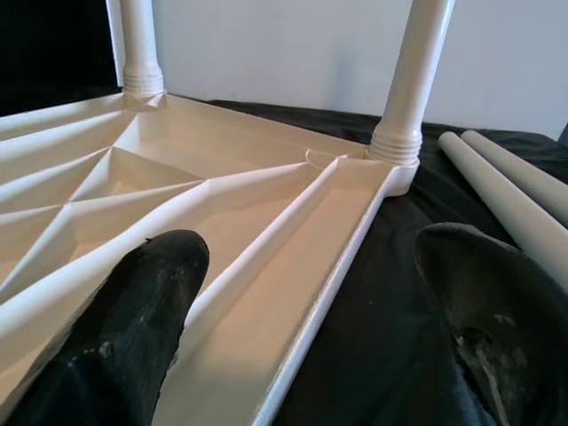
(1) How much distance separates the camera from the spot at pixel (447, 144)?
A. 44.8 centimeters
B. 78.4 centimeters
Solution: A.
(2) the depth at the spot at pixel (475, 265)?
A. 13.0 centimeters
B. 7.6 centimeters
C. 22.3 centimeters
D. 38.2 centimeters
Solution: B.
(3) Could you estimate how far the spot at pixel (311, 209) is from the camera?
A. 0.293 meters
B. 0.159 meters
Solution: A.
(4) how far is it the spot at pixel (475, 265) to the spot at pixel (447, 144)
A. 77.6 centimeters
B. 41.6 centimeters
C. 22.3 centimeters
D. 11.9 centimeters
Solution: B.
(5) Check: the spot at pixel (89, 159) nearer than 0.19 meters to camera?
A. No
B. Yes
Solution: A.
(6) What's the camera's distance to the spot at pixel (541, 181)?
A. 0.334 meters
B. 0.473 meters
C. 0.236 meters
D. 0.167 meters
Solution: A.
